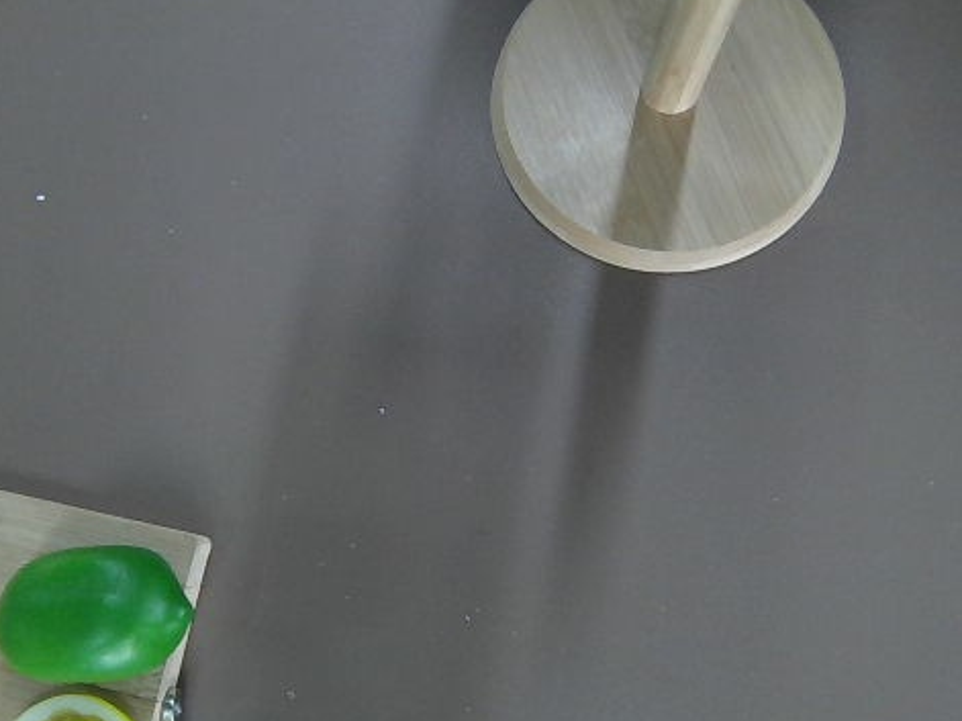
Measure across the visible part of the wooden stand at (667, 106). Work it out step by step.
Real size ≈ 14.7 cm
Edges: (512, 185), (821, 30)
Size in pixels = √((821 - 512)² + (185 - 30)²) = 346 px
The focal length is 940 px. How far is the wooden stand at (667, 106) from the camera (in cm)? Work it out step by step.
Depth = focal length × real size / size in pixels = 940 × 14.7 / 346 = 39.9 cm
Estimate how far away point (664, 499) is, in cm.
38.2
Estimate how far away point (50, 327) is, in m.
0.407
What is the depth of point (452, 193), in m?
0.410
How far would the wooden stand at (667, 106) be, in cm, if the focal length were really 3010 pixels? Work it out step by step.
Depth = focal length × real size / size in pixels = 3010 × 14.7 / 346 = 127.9 cm
